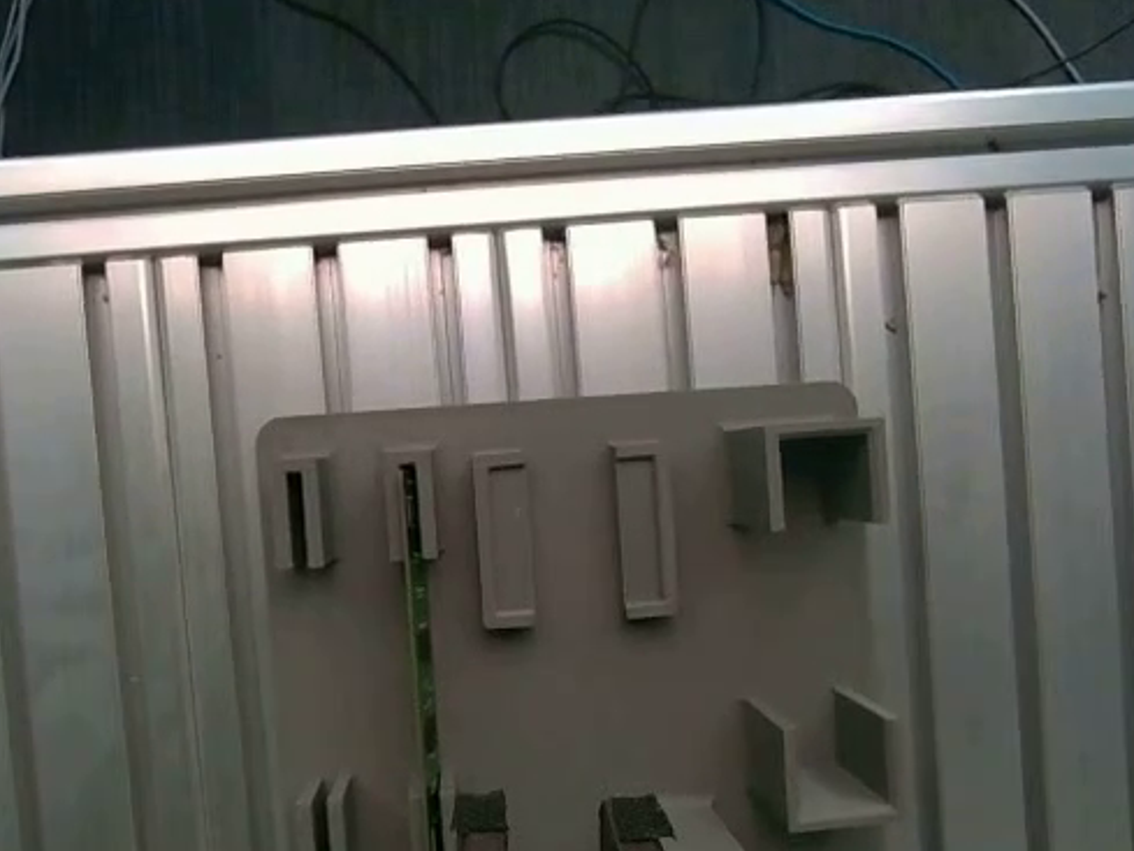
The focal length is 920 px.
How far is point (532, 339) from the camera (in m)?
0.320
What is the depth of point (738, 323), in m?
0.323
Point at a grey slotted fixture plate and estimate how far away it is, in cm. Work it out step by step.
Location: (611, 615)
Opposite edges: (278, 727), (856, 691)
Apparent size = √((856 − 278)² + (727 − 691)²) = 579 px
Physical size ≈ 20.0 cm
Distance from the camera = focal length × physical size ÷ apparent size = 920 × 20.0 ÷ 579 = 31.8 cm
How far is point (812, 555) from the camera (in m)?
0.319
